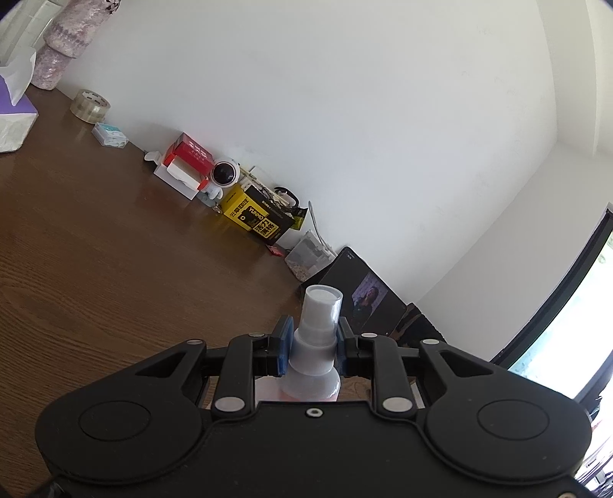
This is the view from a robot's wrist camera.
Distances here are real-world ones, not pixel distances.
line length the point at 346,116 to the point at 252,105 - 27 centimetres.
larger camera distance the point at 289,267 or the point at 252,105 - The point at 289,267.
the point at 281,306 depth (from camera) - 57 centimetres.
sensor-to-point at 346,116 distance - 75 centimetres.
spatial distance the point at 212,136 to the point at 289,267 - 42 centimetres.
